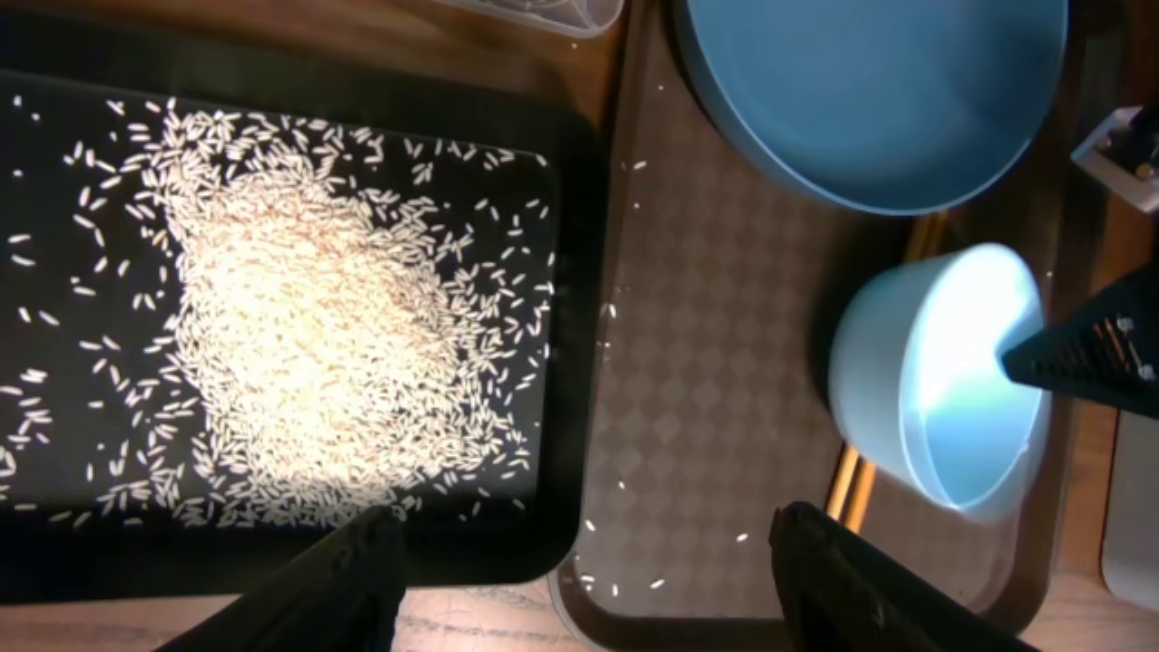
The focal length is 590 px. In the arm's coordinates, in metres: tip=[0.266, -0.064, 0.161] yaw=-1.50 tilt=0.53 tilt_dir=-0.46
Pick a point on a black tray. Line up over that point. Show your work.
Black tray: pixel (62, 562)
Spot straight below the gripper: (469, 401)
Offset right in the image ≈ -0.141 m
Offset up in the image ≈ -0.051 m
Image right, in the arm's axes = (cos(yaw), sin(yaw)) = (cos(-1.50), sin(-1.50)) = (0.071, -0.997)
Image up, in the arm's axes = (-sin(yaw), cos(yaw)) = (0.997, 0.071)
Move = offset right * image right + offset up * image up = -0.141 * (0.071, -0.997) + (-0.051) * (0.997, 0.071) = (-0.061, 0.137) m
Target = tip + move = (0.266, -0.064) + (-0.061, 0.137) = (0.205, 0.073) m
Distance to move = sqrt((-0.061)^2 + 0.137^2) = 0.150 m
Lined up before the move (within 0.02 m)? 0.150 >= 0.02, so no
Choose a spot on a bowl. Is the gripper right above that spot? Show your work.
Bowl: pixel (938, 419)
Spot straight below the gripper: (469, 401)
Offset right in the image ≈ 0.236 m
Offset up in the image ≈ -0.012 m
Image right, in the arm's axes = (cos(yaw), sin(yaw)) = (cos(-1.50), sin(-1.50)) = (0.071, -0.997)
Image up, in the arm's axes = (-sin(yaw), cos(yaw)) = (0.997, 0.071)
Move = offset right * image right + offset up * image up = 0.236 * (0.071, -0.997) + (-0.012) * (0.997, 0.071) = (0.005, -0.236) m
Target = tip + move = (0.266, -0.064) + (0.005, -0.236) = (0.271, -0.300) m
Distance to move = sqrt(0.005^2 + (-0.236)^2) = 0.236 m
Lined up (within 0.02 m)? 0.236 >= 0.02, so no
